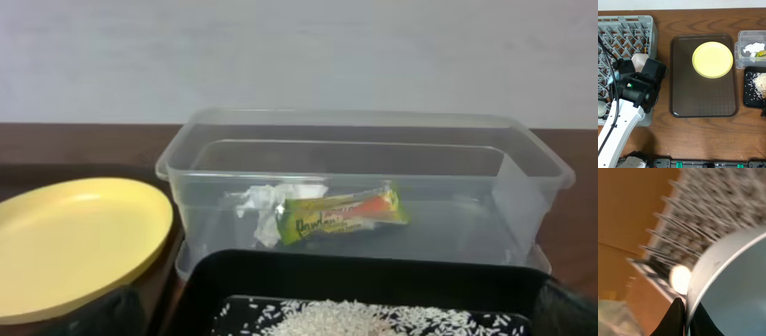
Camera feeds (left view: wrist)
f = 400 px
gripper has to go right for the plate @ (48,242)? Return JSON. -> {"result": false}
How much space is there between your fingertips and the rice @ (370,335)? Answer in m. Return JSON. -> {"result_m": 0.210}
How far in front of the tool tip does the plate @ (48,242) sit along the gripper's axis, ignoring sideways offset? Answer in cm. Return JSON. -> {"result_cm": 23.0}
